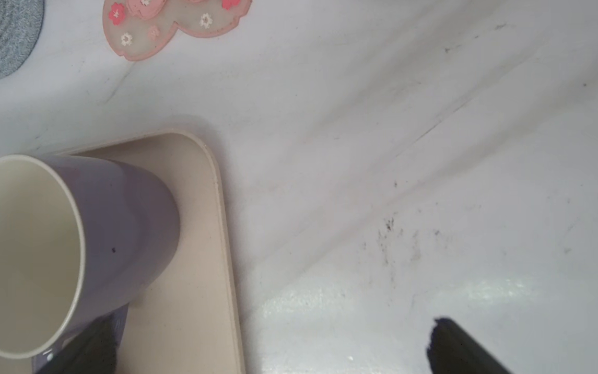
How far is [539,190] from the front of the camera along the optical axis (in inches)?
7.58

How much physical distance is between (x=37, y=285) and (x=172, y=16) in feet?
0.59

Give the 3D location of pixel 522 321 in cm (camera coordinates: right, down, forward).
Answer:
(11.2, 6.2, 19.8)

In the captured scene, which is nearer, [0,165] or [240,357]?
[0,165]

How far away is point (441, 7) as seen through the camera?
0.644 feet

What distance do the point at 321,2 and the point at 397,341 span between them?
0.19 m

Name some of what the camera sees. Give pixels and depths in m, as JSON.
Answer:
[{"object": "tray", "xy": [201, 280], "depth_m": 0.232}]

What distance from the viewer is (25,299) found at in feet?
0.62

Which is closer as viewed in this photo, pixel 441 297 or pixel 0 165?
pixel 0 165

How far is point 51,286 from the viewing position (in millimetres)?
204

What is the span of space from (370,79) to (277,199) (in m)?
0.09

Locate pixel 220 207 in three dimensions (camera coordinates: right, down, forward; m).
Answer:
(-0.050, 0.011, 0.219)

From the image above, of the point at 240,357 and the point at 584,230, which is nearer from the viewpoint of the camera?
the point at 584,230

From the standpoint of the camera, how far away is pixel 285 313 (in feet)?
0.73

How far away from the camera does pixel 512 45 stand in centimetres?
19.0

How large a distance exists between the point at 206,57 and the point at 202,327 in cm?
16.7

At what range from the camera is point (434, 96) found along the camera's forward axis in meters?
0.20

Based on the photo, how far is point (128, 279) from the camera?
0.600 ft
